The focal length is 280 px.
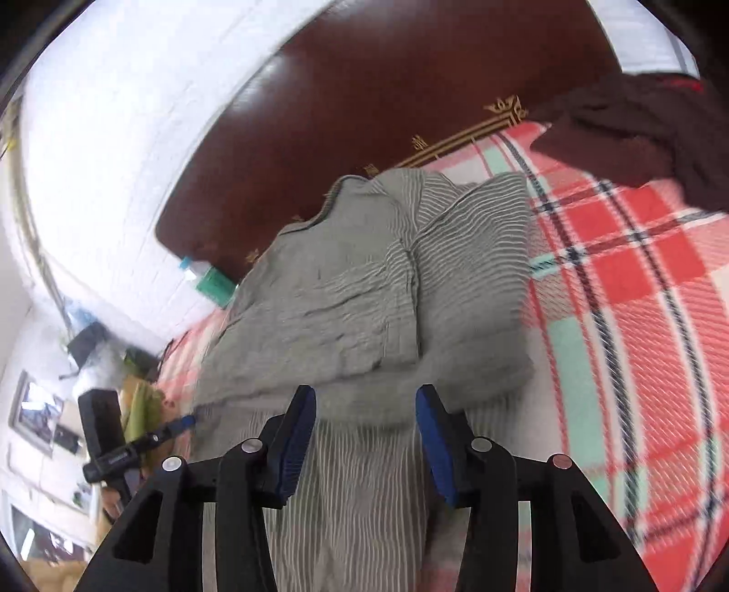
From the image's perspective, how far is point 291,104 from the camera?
263 mm

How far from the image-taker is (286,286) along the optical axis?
1.052 feet

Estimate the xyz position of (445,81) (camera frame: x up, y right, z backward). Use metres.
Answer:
(0.257, 0.088, -0.218)

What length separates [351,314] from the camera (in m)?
0.221

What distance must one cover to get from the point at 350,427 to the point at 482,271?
12.4 cm

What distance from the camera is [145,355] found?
1.105m

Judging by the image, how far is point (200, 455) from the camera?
28.2cm

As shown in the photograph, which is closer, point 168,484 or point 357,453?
point 168,484

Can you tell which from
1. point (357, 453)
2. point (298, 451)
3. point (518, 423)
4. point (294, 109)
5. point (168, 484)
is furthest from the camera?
point (294, 109)

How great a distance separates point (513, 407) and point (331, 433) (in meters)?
0.119

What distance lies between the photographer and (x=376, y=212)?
0.259m

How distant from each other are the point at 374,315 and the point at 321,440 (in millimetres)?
96

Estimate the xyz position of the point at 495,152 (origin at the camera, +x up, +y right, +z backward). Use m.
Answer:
(0.163, 0.129, -0.224)

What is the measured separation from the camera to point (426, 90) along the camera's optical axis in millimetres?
231

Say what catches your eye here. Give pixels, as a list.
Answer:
- dark maroon cloth (638, 137)

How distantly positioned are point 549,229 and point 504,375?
106mm

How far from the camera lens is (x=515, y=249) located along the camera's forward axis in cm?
13.4

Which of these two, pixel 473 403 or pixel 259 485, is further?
pixel 473 403
